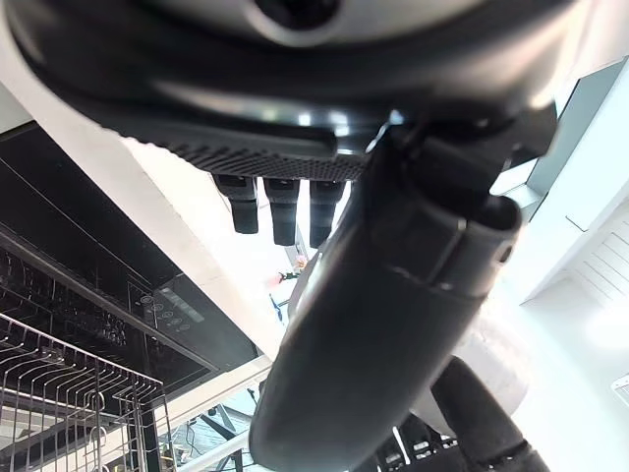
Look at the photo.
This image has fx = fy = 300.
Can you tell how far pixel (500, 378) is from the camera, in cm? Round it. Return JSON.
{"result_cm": 15}
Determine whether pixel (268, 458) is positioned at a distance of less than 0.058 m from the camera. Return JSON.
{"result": false}
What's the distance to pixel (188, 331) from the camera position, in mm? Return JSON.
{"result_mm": 566}
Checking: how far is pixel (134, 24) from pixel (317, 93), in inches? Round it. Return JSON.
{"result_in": 1}
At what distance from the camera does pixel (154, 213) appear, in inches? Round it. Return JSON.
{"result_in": 12}
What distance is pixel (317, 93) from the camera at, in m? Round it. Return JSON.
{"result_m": 0.05}
